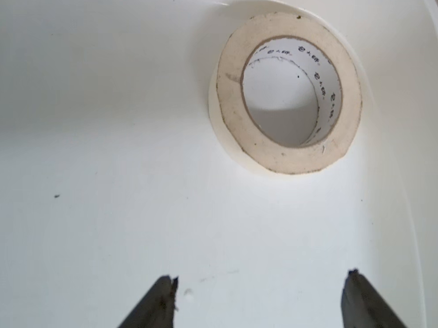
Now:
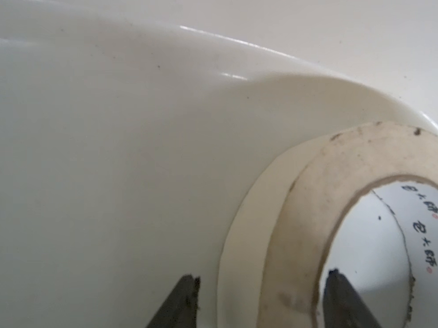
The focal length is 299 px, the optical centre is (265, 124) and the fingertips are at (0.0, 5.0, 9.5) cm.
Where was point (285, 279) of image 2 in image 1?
[228, 68]
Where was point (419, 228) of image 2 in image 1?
[316, 76]
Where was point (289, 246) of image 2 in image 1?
[229, 57]
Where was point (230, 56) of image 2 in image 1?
out of view
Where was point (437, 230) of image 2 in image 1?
[321, 72]
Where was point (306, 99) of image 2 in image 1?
[251, 12]
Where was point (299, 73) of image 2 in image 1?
out of view
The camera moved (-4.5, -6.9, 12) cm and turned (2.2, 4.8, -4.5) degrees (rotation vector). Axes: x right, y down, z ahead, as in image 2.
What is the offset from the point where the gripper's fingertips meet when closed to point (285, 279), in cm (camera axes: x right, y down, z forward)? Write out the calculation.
Match in image 1: (228, 68)
Lens distortion: small, but non-square pixels can throw off triangulation
Depth by eye ≈ 8.2 cm
Right of the camera ≈ 0.6 cm
Down from the camera ≈ 4.0 cm
Offset = (right, down, depth) − fingertips = (0.6, 4.0, 8.2) − (0.0, 5.0, 9.5) = (0.6, -1.0, -1.3) cm
Between the fingers? maybe
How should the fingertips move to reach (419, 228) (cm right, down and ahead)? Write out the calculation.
Match in image 1: (316, 76)
Lens distortion: small, but non-square pixels can throw off triangulation
Depth by eye ≈ 13.5 cm
Right of the camera ≈ 7.0 cm
Down from the camera ≈ 4.4 cm
Offset = (right, down, depth) − fingertips = (7.0, 4.4, 13.5) − (0.0, 5.0, 9.5) = (7.0, -0.6, 4.0) cm
Between the fingers? no
